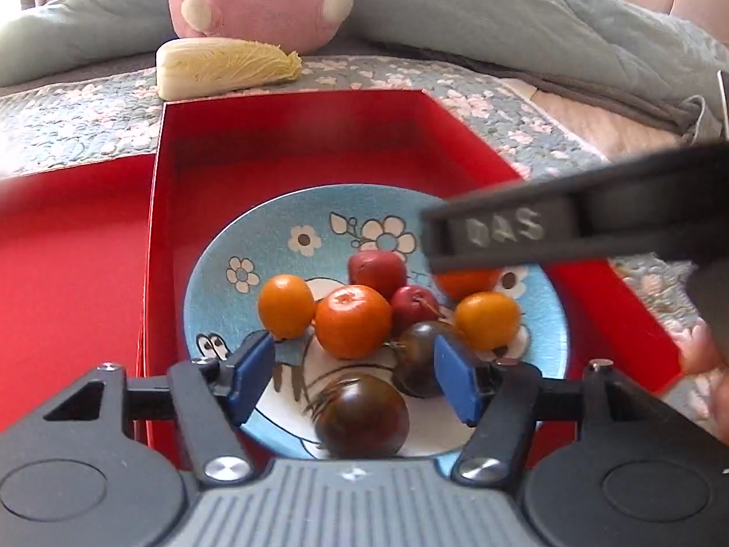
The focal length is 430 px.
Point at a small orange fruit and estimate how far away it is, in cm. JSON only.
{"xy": [353, 321], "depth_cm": 20.4}
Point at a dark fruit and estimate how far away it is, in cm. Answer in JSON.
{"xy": [359, 412], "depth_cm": 15.0}
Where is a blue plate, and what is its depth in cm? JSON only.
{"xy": [305, 233], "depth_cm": 28.1}
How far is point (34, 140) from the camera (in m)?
0.412
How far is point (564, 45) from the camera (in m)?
0.661
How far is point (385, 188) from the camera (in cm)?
29.6
